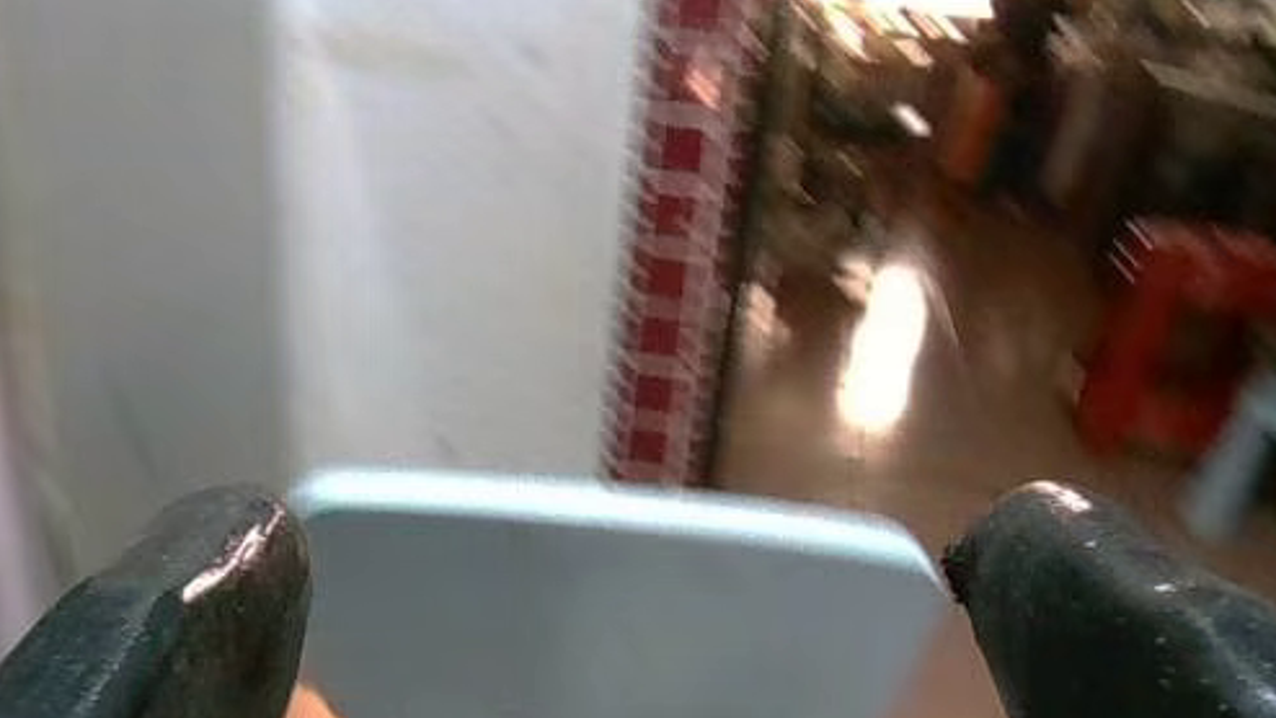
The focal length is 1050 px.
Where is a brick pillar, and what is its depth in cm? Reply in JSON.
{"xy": [675, 300], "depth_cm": 85.4}
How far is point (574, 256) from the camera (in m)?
0.87
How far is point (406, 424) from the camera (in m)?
0.98
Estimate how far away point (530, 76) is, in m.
0.82
